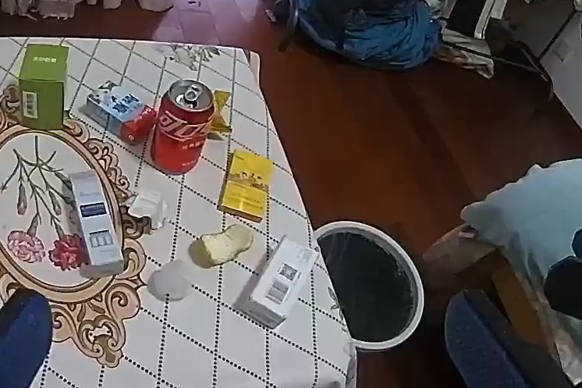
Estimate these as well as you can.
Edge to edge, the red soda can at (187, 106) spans 61 mm.
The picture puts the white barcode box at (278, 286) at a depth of 501 mm.
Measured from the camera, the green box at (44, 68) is 535 mm away.
